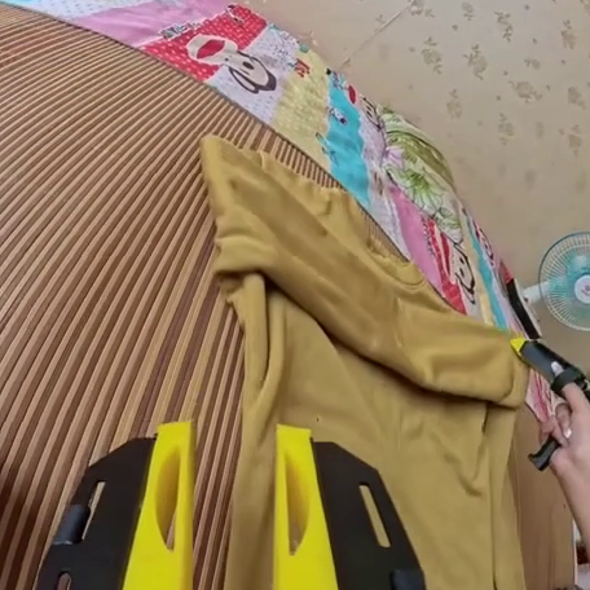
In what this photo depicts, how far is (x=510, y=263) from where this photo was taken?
145.5 centimetres

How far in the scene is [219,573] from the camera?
0.151 metres

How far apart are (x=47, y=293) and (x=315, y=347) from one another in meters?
0.199

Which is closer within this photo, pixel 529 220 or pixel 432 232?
pixel 432 232

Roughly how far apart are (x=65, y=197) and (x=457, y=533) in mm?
469

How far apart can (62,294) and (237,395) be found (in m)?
0.126

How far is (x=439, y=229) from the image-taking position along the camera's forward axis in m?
0.906

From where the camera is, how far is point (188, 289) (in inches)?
9.97

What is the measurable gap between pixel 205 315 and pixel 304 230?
0.518 ft

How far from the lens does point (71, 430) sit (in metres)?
0.148

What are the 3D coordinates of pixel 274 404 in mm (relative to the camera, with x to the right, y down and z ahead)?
(-13, 73, 239)

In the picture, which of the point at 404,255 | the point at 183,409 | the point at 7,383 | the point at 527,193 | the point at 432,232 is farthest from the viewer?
the point at 527,193

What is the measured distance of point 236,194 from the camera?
0.320 meters

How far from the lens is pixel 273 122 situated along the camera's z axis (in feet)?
1.756

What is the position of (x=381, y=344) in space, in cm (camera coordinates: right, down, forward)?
(8.3, 4.5, 35.2)

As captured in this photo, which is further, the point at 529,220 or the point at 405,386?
the point at 529,220

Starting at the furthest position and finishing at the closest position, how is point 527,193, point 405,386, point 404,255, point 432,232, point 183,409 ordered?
point 527,193, point 432,232, point 404,255, point 405,386, point 183,409

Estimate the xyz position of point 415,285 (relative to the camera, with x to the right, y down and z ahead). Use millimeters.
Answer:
(172, -21, 526)

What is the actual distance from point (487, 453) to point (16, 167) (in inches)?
22.03

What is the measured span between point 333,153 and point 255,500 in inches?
23.24

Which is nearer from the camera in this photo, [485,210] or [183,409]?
[183,409]

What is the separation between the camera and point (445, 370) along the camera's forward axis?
39.3cm

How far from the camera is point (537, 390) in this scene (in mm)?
1003
